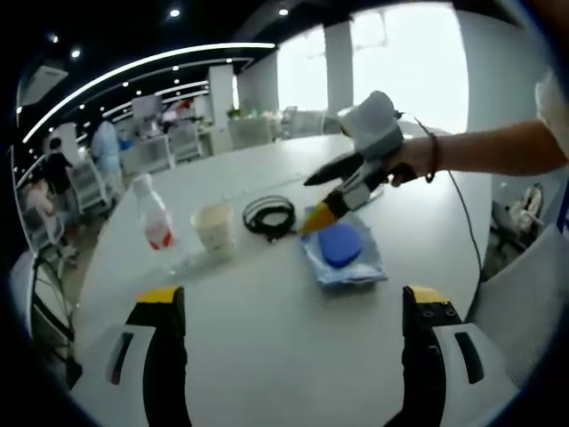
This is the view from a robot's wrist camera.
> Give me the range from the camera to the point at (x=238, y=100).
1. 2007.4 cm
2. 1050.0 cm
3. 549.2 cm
3
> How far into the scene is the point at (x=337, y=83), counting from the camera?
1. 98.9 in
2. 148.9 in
1
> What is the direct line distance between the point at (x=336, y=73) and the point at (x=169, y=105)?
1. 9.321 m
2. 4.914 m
2
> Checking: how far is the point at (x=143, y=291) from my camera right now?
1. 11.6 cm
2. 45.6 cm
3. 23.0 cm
3
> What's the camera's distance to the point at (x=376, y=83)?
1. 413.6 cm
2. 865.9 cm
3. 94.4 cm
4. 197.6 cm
4
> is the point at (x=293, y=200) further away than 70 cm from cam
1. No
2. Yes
1
